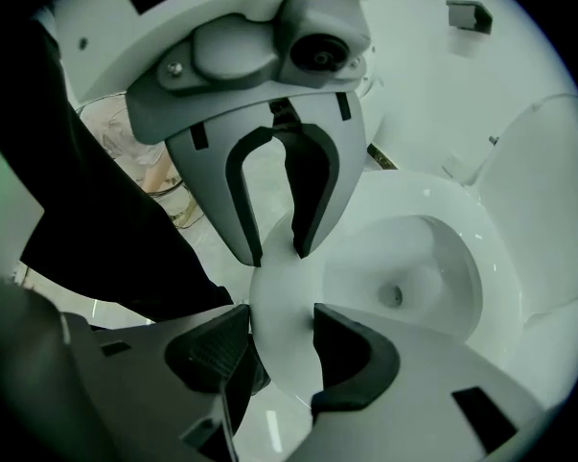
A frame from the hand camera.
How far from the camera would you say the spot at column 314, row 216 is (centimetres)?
Approximately 11.2 cm
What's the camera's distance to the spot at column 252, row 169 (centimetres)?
Approximately 92.9 cm
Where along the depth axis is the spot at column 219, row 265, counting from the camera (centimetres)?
Approximately 57.4 cm
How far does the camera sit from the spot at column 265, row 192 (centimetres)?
Approximately 78.8 cm
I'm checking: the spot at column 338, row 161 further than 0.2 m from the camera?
No
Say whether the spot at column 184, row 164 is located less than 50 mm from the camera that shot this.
No
